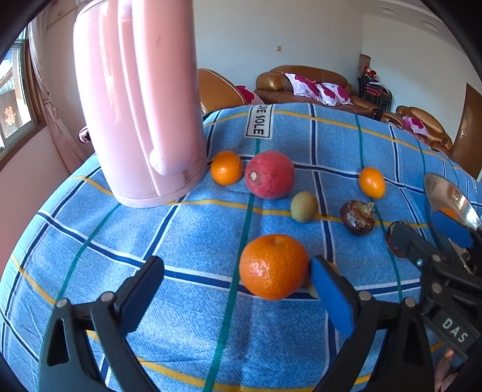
1. Suppose a depth sensor's output is colored so far things are bright and near things are dark. Which of the small orange @ (x=226, y=168) or the pink kettle shows up darker?
The pink kettle
2. Picture this frame reflected across its vertical center line. On which side of the pink kettle, left or right, does the small orange @ (x=226, y=168) land?
Left
3. If the pink kettle should be pushed toward the small orange @ (x=226, y=168), do the fingers go on its left or right side in the camera image?
Left
4. After turning this image 90 degrees to the left, is the blue checked cloth @ (x=84, y=242) in the bottom or top half?
Bottom
5. Which statement about distance from the camera is false: the small orange @ (x=226, y=168) is nearer or the pink kettle is nearer?
The small orange is nearer
